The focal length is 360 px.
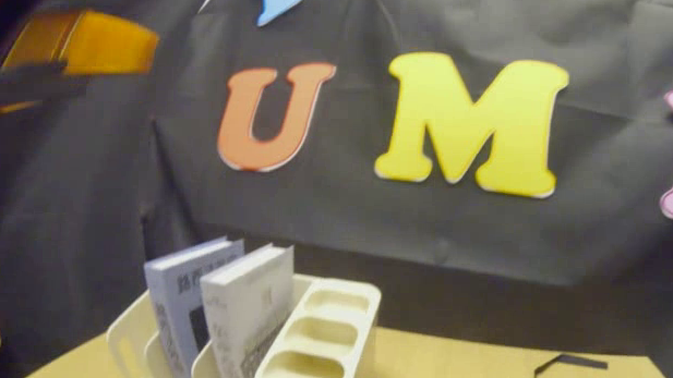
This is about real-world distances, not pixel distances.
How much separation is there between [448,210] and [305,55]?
568 millimetres

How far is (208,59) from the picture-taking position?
928 mm

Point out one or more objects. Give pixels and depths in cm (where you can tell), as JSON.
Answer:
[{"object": "cream bookshelf", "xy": [315, 360], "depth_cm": 38.6}, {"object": "grey-covered book", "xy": [182, 309]}, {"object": "light wooden bench", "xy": [453, 369], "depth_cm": 55.6}, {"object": "white book", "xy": [248, 320], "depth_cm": 38.5}]

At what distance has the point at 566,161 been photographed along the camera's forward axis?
0.582 meters

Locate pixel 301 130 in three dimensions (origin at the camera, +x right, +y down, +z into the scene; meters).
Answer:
(-0.087, -0.161, 0.852)

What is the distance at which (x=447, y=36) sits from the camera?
28.03 inches

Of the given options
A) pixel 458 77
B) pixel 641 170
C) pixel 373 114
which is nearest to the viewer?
pixel 641 170

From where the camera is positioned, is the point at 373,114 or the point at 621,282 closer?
the point at 621,282

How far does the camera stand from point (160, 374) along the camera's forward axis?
0.420 meters

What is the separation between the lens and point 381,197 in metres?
0.753

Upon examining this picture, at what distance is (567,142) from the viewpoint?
0.582 m

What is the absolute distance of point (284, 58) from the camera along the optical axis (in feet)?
2.899

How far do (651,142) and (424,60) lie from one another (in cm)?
49.5

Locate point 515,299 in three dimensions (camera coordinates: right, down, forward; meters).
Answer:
(0.347, 0.236, 0.608)

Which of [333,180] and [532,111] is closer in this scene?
[532,111]

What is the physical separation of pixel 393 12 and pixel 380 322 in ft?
2.732

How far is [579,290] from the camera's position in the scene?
1.795 feet

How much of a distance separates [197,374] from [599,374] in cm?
72.0
